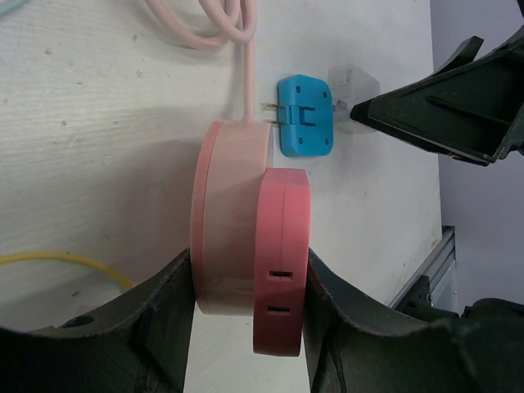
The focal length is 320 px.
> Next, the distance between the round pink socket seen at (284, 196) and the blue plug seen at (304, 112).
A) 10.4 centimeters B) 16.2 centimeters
B
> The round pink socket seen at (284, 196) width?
1.8 centimeters.
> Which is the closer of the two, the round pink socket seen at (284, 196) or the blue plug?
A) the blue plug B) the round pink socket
B
